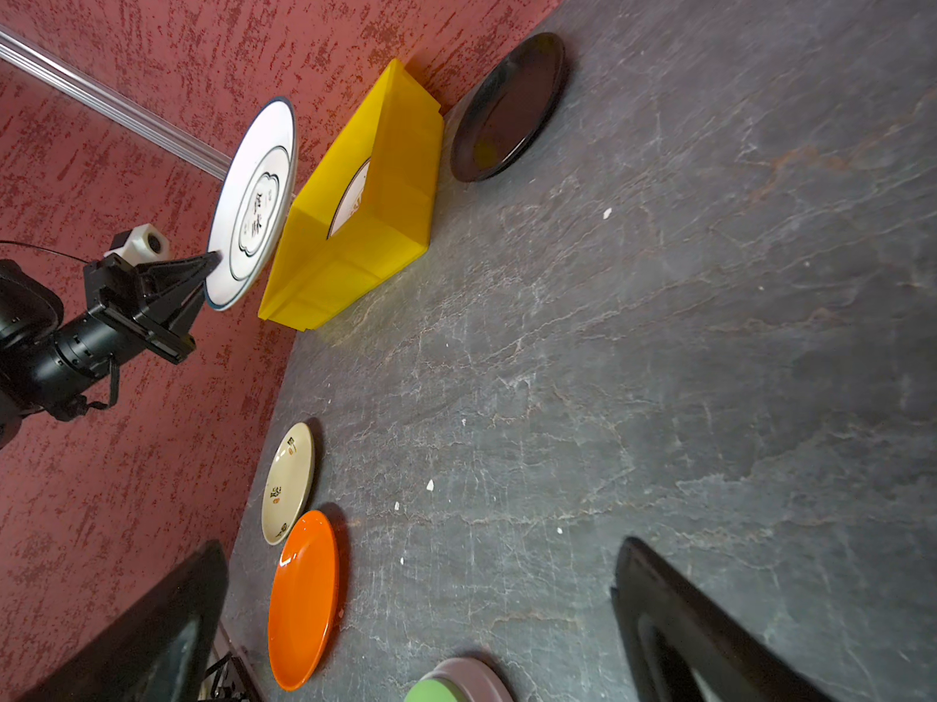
1. how much distance between gripper fingers and the black plate @ x=521, y=89
[m] A rough figure will do.
0.45
2. I need the approach-axis distance from the fingertips to the yellow plastic bin @ x=336, y=260. [m] A rough figure will do.
0.43
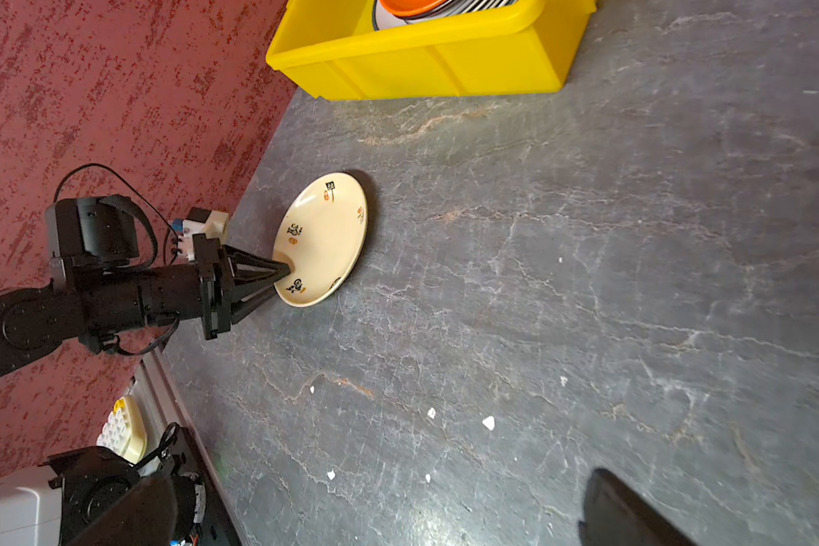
3. how much distance between gripper fingers and the yellow plastic bin @ x=504, y=50
[m] A rough figure will do.
0.32
4. I need the approach-axis distance from the fingertips to the cream plate @ x=322, y=228. [m] A rough figure will do.
0.40
